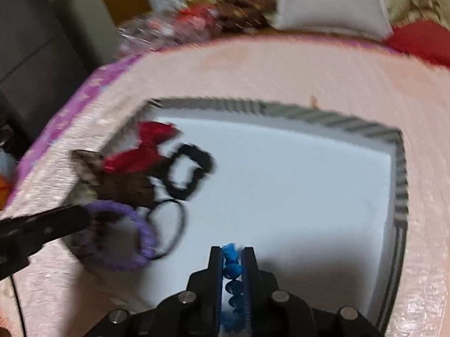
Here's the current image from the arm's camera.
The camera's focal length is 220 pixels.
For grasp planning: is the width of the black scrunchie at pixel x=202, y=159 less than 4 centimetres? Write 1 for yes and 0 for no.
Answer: 0
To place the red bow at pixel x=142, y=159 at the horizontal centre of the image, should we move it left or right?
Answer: right
